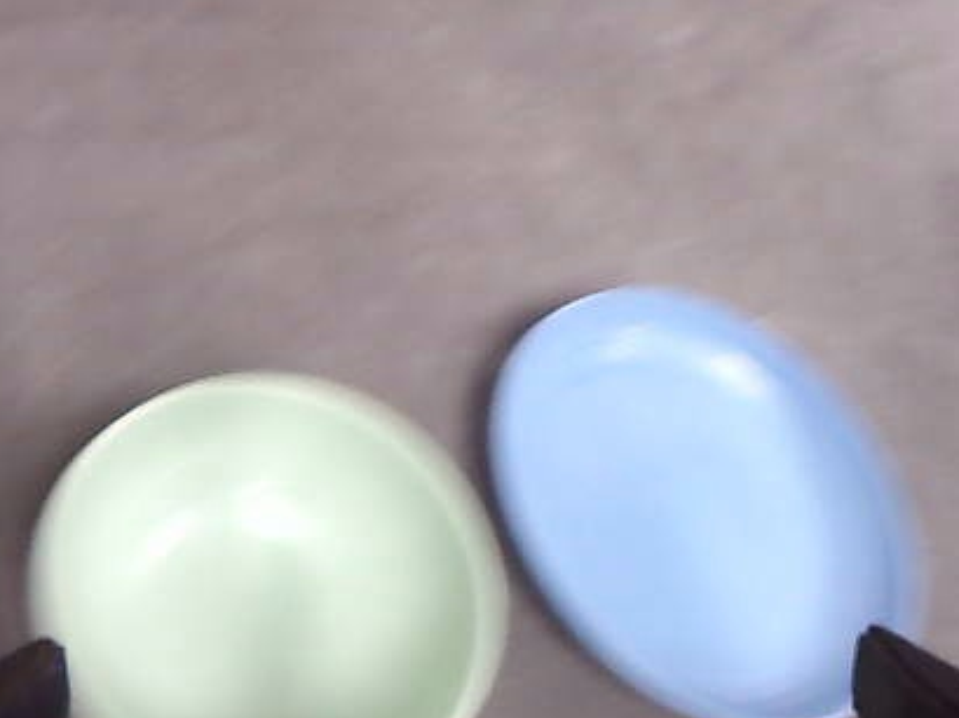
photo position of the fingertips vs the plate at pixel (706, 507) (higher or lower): Lower.
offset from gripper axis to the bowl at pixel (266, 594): 7.0 cm left / 11.8 cm down.
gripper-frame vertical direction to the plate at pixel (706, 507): Down.
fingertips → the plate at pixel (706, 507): 35.8 cm.
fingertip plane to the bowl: 21.5 cm.
